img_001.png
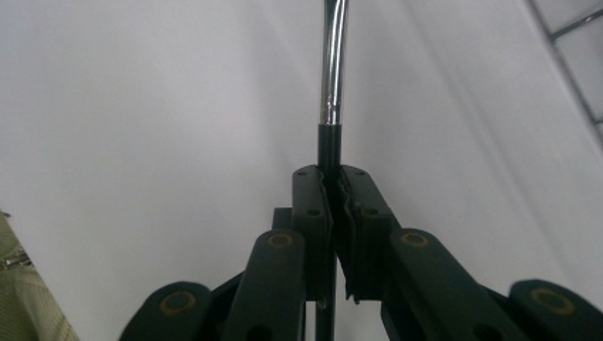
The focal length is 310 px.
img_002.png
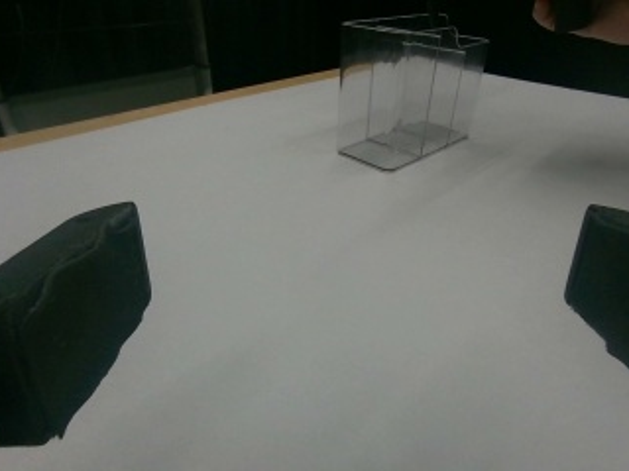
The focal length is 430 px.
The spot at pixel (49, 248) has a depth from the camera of 7 cm.
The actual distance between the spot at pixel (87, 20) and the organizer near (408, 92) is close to 173 cm.
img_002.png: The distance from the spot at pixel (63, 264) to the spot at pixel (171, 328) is 14 cm.
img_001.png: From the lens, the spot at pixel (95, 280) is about 15 cm away.
